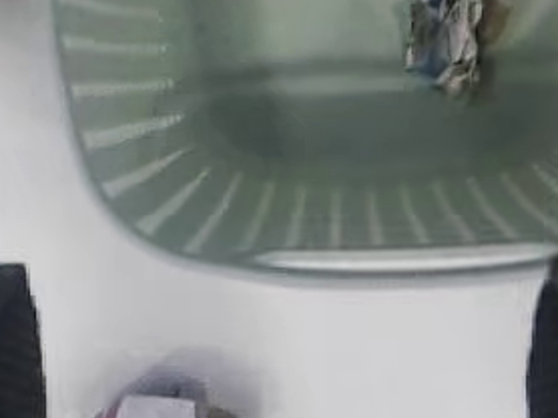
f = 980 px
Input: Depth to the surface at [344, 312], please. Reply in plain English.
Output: The surface at [344, 312] lies at roughly 30.9 centimeters from the camera.
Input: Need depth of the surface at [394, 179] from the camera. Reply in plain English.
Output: The distance between the lens and the surface at [394, 179] is 29.9 centimeters.
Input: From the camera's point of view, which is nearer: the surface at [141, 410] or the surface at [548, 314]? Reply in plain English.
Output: The surface at [141, 410] and the surface at [548, 314] differ in depth, and the closer of them is the surface at [548, 314].
